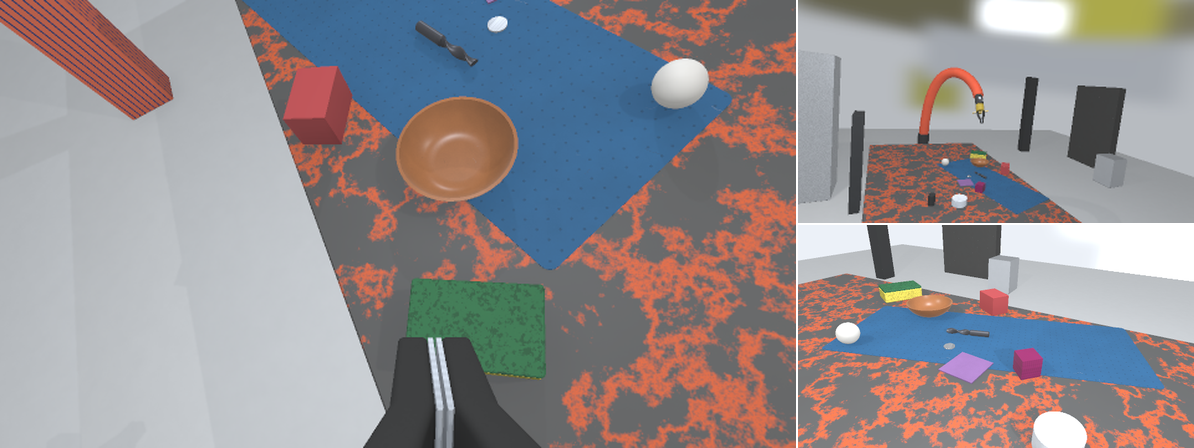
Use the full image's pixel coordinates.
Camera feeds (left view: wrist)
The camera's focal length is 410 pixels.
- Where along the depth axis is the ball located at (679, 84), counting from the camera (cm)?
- 33.0cm.
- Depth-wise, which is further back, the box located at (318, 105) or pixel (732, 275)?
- I'd go with the box located at (318, 105).
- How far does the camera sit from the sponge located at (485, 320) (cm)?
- Roughly 29.9cm.
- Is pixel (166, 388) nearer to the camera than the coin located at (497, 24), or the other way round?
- Looks like the coin located at (497, 24).
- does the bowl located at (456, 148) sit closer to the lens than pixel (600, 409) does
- No
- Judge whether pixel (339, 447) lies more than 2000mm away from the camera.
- No
